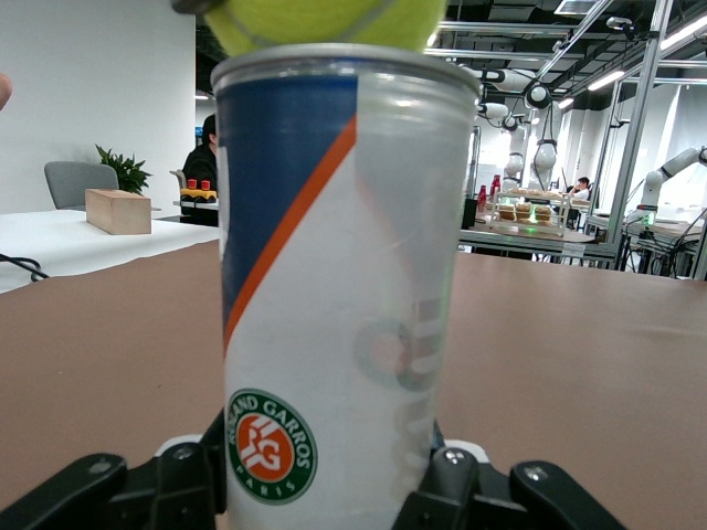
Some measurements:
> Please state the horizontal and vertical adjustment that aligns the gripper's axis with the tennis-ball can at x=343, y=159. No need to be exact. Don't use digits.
right by one centimetre and up by nine centimetres
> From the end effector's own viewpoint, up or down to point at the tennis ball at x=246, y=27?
up
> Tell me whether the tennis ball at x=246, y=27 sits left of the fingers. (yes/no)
yes
